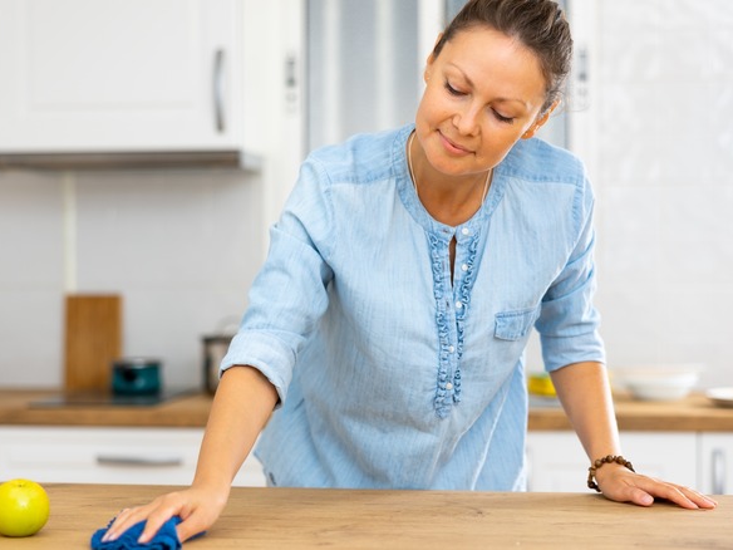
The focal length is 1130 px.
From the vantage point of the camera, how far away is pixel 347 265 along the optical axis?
5.09ft

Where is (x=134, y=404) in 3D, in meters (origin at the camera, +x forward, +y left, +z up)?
(2.69, 0.56, -0.31)

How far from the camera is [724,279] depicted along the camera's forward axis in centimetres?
305

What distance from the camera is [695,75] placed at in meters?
3.05

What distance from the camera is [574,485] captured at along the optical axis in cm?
261

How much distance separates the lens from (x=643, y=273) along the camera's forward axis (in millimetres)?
3064

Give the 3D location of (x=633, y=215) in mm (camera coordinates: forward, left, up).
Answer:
(3059, -715, 160)

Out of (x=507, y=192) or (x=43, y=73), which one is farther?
(x=43, y=73)

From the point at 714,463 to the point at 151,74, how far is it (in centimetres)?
163

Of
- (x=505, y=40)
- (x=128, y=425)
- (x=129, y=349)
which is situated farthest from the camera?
(x=129, y=349)

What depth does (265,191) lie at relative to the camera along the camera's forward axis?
3.14 metres

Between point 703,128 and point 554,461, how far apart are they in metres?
1.04

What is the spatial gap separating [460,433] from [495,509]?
308 millimetres

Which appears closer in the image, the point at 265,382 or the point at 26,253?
the point at 265,382

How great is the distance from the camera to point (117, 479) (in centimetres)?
264

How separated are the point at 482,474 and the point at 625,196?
54.6 inches

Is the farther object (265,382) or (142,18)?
(142,18)

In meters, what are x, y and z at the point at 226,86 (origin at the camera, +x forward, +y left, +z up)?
(2.78, 0.35, 0.47)

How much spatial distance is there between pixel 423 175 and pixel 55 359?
76.3 inches

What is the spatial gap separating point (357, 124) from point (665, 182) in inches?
33.1

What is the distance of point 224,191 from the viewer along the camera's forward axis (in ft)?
10.4

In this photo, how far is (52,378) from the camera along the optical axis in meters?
3.22

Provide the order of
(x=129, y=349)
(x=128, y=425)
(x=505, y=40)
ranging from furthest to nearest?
1. (x=129, y=349)
2. (x=128, y=425)
3. (x=505, y=40)
